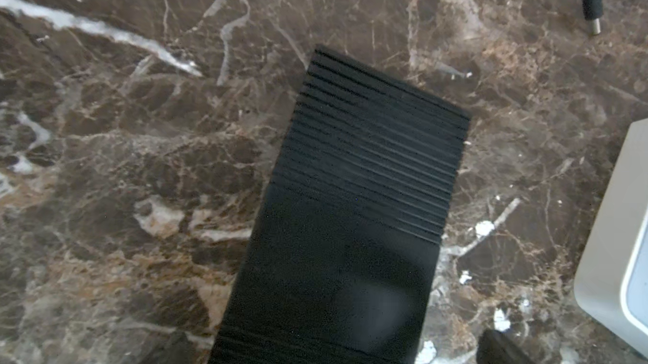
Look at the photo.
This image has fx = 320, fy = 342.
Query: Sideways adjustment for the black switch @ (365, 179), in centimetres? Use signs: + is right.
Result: 1.3
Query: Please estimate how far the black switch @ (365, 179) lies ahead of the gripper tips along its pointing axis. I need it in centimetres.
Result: 4.1
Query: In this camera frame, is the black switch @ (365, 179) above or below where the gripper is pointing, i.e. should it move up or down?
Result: up
